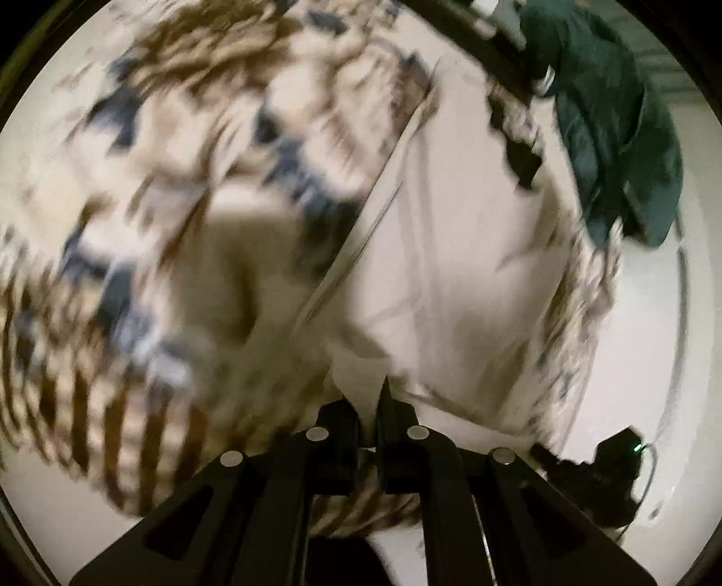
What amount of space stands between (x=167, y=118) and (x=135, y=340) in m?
0.138

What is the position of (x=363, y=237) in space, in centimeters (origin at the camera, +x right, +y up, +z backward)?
(0.1, 4.8, -19.5)

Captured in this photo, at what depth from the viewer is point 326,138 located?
17.3 cm

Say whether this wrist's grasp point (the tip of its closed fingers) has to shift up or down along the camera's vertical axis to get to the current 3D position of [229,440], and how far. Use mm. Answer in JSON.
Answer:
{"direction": "down", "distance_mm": 59}

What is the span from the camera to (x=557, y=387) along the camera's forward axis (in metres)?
0.436

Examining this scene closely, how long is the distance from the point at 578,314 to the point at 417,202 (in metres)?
0.499

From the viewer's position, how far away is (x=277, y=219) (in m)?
0.162

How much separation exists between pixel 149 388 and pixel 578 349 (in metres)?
0.727

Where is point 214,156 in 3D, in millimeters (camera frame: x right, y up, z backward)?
(-90, 90, -133)

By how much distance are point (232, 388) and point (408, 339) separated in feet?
0.464

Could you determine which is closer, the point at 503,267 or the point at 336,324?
the point at 336,324

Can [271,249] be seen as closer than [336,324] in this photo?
Yes

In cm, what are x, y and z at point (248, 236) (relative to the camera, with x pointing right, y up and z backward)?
(-6.9, 4.1, -15.4)

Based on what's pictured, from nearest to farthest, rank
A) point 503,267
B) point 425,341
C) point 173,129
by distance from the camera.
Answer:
point 173,129
point 425,341
point 503,267

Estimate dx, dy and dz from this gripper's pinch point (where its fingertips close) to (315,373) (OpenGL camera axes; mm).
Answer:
(-32, -14, -57)

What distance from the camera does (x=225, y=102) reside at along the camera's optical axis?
13.0cm

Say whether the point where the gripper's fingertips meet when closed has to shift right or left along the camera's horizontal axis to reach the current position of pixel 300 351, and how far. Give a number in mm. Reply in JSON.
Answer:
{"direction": "left", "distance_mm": 41}

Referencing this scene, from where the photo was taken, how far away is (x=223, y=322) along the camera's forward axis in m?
0.151

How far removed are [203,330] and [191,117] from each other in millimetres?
136

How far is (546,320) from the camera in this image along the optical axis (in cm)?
36.5

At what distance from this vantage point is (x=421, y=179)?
0.218 meters

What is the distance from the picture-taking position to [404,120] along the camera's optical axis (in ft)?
0.692

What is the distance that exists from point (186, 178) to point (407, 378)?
0.225 metres

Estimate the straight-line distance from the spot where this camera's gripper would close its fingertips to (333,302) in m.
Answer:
0.071

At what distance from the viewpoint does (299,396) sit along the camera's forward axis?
0.598 feet

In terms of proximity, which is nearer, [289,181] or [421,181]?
[289,181]

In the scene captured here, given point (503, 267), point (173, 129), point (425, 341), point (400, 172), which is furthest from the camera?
point (503, 267)
